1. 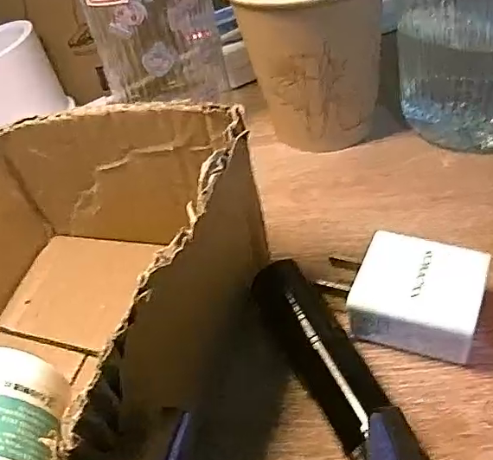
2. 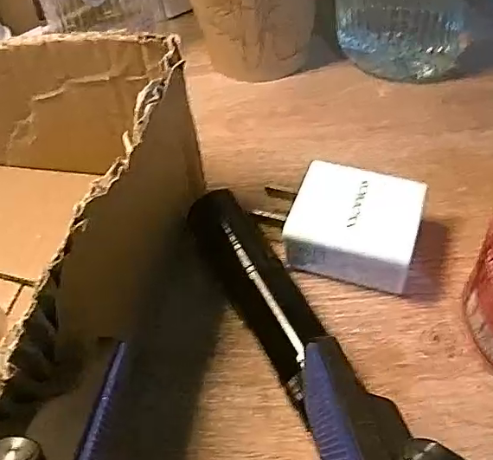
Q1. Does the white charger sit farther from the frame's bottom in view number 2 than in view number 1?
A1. yes

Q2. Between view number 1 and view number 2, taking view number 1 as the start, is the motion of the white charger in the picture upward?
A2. yes

